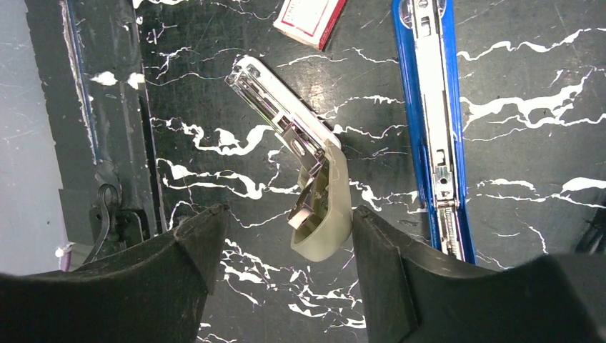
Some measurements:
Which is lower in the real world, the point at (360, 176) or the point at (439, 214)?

The point at (360, 176) is lower.

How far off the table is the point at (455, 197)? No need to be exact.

Its height is 3 cm.

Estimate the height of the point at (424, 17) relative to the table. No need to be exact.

It's 3 cm up.

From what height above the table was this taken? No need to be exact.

It's 24 cm up.

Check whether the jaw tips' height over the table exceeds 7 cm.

Yes.

